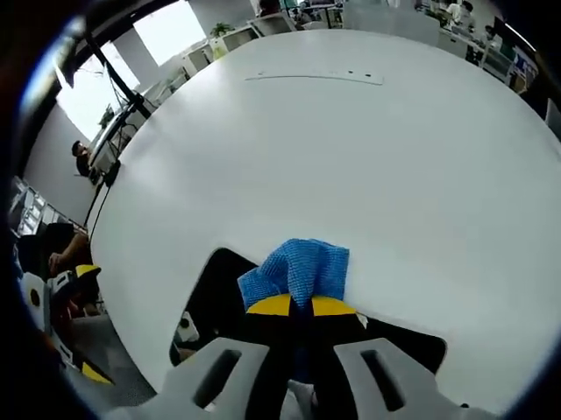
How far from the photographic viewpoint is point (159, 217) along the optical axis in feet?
0.704

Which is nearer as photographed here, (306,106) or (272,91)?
(306,106)

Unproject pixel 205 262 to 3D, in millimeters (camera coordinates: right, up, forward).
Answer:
(-88, -49, 168)

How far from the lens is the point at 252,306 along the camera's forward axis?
8.9 centimetres

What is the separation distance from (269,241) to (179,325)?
13.7 centimetres

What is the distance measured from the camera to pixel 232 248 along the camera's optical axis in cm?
16.7

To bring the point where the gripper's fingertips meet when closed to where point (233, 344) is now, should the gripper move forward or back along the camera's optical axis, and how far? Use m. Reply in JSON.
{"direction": "back", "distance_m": 0.071}

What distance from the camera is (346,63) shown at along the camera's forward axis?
0.950 feet

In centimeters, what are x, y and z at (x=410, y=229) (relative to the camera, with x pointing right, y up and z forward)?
(10.4, -1.4, 13.7)

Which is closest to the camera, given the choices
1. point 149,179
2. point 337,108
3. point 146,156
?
point 337,108

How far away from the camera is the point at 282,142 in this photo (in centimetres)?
21.3

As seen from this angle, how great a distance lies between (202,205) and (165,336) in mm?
171

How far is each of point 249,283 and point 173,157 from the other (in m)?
0.277

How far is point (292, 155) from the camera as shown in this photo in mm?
200

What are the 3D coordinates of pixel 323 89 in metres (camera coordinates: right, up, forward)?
(0.053, 0.204, 0.251)

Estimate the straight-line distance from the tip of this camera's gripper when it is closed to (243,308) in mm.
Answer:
59

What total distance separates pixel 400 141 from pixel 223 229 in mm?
221

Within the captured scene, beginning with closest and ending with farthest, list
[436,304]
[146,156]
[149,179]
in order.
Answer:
[436,304], [149,179], [146,156]

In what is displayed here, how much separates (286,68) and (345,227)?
0.389 meters

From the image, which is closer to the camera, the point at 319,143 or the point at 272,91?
the point at 319,143

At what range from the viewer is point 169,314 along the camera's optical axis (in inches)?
5.98

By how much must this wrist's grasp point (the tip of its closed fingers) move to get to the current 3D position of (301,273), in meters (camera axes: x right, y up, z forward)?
(-0.005, 0.020, -0.023)

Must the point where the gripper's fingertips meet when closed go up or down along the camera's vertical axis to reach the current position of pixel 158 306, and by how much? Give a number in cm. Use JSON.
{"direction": "down", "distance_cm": 5.8}

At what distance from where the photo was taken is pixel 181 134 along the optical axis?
29.9 centimetres

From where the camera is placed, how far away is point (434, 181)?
5.82 inches

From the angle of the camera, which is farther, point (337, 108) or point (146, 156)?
point (146, 156)

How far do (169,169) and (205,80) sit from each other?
436 millimetres
